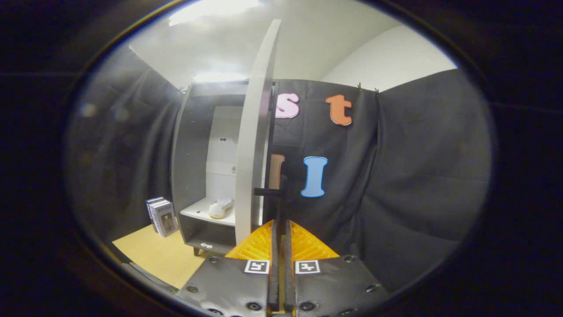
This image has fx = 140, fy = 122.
- What's the z-distance of the spot at pixel (393, 110) from the camera? Reply in plain English.
- Approximately 711 mm.
- Looking at this photo, what's the depth of the spot at pixel (184, 163)? Reply in plain English.
- 505 mm, roughly.
- how about the spot at pixel (405, 149), is it farther than 300 mm from the camera
Write 1 for yes and 0 for no.
- 1
- Give me the direct distance from the spot at pixel (184, 163) to the spot at pixel (320, 59). Reply in plain English.
- It's about 2265 mm.
- Compare the spot at pixel (162, 163) with the spot at pixel (320, 59): which one is closer to the camera? Reply in plain English.
- The spot at pixel (162, 163), I think.
